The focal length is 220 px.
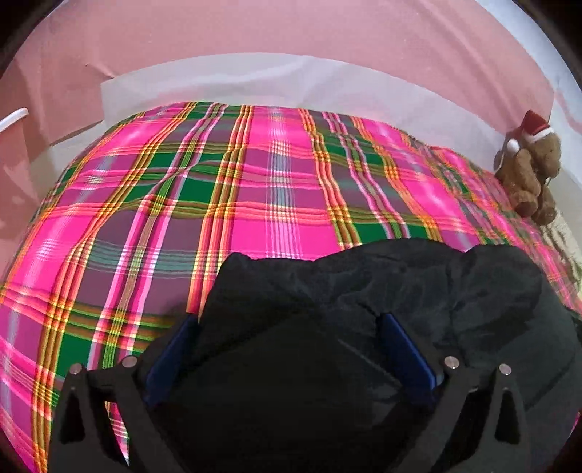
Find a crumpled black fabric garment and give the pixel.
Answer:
(418,287)

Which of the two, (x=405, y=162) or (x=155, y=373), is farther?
(x=405, y=162)

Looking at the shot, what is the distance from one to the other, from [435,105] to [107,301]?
2.659ft

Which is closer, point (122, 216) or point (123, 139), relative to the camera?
point (122, 216)

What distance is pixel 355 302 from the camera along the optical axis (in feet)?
0.43

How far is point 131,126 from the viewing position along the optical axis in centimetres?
33.1

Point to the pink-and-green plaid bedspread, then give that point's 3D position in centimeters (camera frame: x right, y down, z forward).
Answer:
(255,189), at (-3.8, -7.0, 25.3)

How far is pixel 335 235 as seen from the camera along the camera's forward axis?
225mm

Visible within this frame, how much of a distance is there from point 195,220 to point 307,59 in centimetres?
49.0

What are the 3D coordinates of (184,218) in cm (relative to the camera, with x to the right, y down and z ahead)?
(-10.2, -3.1, 20.4)

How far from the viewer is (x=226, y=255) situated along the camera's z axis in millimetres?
187

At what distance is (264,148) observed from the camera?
1.016 feet

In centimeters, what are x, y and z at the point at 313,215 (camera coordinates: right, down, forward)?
(2.9, -3.7, 24.1)

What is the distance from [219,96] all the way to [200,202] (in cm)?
41.7

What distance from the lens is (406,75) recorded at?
39.8 cm

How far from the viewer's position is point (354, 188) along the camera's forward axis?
0.968 feet

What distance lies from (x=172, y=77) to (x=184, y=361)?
2.062ft

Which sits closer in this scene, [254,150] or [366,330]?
[366,330]

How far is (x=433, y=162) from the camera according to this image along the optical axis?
1.463ft
